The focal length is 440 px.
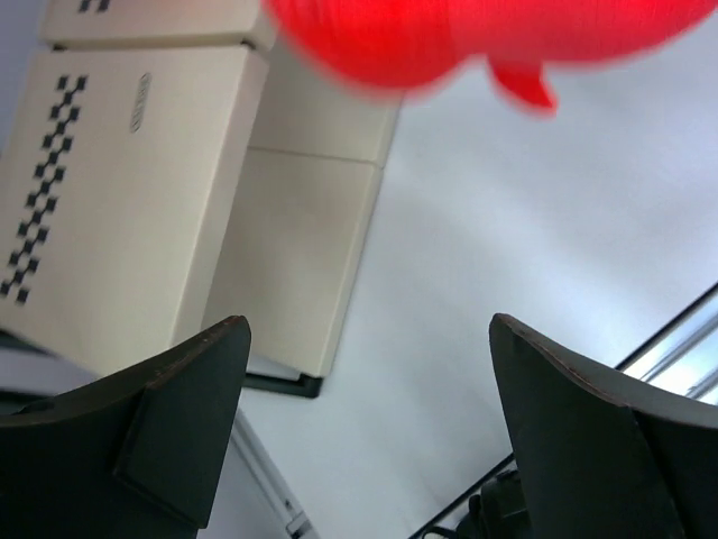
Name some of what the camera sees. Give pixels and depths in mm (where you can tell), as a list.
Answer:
- shelf [146,191]: 293 mm
- fish [471,34]

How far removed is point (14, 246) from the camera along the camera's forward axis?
348mm

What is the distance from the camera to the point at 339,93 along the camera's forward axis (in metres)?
0.490

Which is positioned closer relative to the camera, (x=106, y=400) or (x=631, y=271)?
(x=106, y=400)

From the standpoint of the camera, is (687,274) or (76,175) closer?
(76,175)

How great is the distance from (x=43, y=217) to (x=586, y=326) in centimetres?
45.7

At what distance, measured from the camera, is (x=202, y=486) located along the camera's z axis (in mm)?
109

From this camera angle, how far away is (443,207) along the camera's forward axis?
44.5 cm

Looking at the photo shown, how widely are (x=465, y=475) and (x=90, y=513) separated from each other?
15.44 inches

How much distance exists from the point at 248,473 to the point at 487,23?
0.534 meters

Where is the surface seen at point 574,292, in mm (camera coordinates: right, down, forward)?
(187, 20, 387)

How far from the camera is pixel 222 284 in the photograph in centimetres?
51.4

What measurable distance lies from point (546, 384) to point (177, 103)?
289 millimetres

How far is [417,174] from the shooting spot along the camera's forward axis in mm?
461

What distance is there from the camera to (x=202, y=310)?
0.917 ft

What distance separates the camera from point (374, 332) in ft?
1.502

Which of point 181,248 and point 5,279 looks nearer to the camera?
point 181,248

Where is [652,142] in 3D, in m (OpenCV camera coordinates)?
(0.251, -0.112, 0.378)
